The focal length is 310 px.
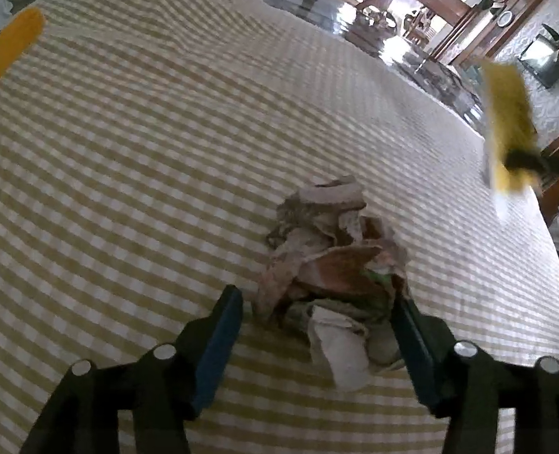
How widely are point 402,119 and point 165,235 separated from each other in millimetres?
278

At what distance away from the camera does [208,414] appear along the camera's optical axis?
0.10 m

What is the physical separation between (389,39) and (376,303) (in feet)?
2.00

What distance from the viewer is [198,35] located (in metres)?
0.23

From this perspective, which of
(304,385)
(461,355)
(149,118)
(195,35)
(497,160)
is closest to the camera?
(461,355)

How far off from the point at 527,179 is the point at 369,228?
6.53 inches

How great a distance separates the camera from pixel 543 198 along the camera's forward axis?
1.82 m

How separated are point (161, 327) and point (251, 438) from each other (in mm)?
57

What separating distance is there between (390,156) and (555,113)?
120.84 inches

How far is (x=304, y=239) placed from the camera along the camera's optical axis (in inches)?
5.05

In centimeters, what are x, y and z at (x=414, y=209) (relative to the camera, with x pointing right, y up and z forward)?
(10.4, 1.3, 21.9)

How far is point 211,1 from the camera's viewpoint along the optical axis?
9.40 inches

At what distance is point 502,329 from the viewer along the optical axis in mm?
192

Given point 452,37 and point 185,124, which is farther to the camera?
point 452,37

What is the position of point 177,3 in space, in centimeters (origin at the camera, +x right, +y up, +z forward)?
(-10.2, 20.3, 21.6)

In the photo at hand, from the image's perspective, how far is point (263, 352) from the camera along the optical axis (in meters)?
0.12

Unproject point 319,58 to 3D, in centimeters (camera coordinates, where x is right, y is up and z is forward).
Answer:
(3.9, 18.3, 29.3)

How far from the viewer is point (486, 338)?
0.18m

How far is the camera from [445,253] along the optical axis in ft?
0.68

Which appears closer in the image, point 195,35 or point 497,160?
point 497,160

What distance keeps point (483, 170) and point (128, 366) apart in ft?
1.42

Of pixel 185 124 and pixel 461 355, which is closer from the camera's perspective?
pixel 461 355

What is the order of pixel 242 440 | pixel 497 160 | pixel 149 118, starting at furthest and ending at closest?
1. pixel 497 160
2. pixel 149 118
3. pixel 242 440
